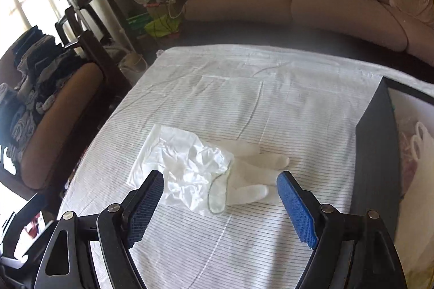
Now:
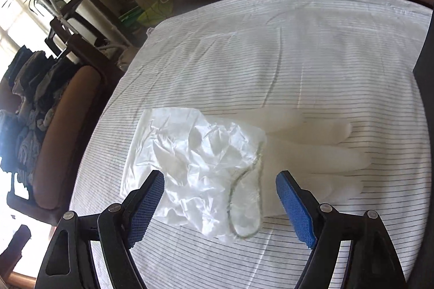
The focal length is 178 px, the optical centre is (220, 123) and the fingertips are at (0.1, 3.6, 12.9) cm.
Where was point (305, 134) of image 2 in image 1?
[259, 160]
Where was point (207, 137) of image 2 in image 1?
[200, 153]
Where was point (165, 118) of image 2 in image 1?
[171, 135]
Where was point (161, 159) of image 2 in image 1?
[167, 162]
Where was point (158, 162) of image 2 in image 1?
[164, 163]
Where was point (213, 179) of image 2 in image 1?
[202, 176]
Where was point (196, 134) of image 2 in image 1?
[194, 150]
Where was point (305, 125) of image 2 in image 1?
[260, 155]
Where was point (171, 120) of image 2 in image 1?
[176, 137]
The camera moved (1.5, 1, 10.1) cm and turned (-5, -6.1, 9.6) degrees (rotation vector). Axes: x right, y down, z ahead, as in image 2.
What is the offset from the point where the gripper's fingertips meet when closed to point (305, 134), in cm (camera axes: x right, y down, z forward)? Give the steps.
Same point in image 1: (259, 160)
Lens distortion: too large to triangulate
Estimated depth ≈ 13.9 cm
Right of the camera ≈ 7.2 cm
Down from the camera ≈ 0.9 cm
From the fingertips = (right, down, depth) - fingertips = (7.2, 0.9, 13.9) - (0.1, 3.6, 12.9) = (7.1, -2.7, 1.0) cm
Would closing now pinch that exact spot? no
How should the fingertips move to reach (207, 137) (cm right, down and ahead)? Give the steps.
Same point in image 1: (200, 153)
Lens distortion: small
With the camera's turn undone = (200, 153) rotated by (5, 6.1, -9.6) degrees = (223, 138)
Parallax in x = 223 - 207 = 16 px
Pixels from centre = 223 - 220 = 3 px
Depth = (focal length * move right - pixels from centre * move ahead) / parallax = (178 * 1.5 - 3 * 10.1) / 16 = (267 - 30.3) / 16 = 236.7 / 16 = 14.8 cm
Right of the camera = (x - centre x) * depth / focal length = (207 - 220) * 14.8 / 178 = -1.1 cm
Down from the camera = (y - centre y) * depth / focal length = (137 - 123) * 14.8 / 178 = 1.2 cm
From the fingertips = (right, down, depth) - fingertips = (-1.1, 1.2, 14.8) - (0.1, 3.6, 12.9) = (-1.2, -2.4, 1.9) cm
Would closing now pinch that exact spot? no
